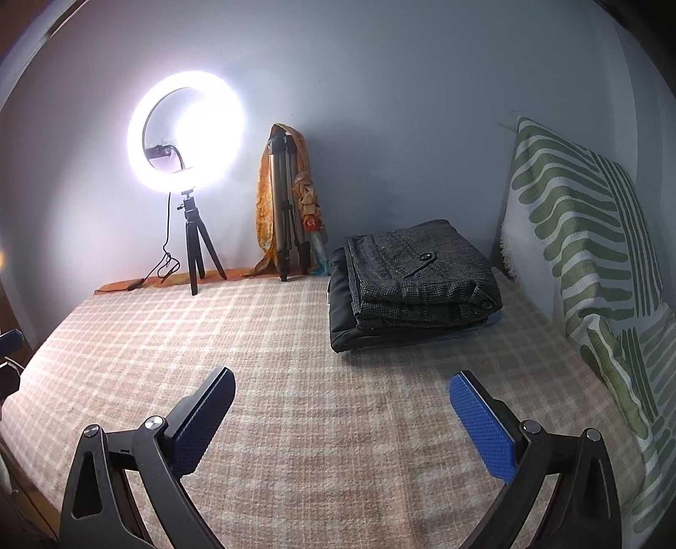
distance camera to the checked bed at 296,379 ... 33 cm
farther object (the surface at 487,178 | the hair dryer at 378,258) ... not in view
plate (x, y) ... not found
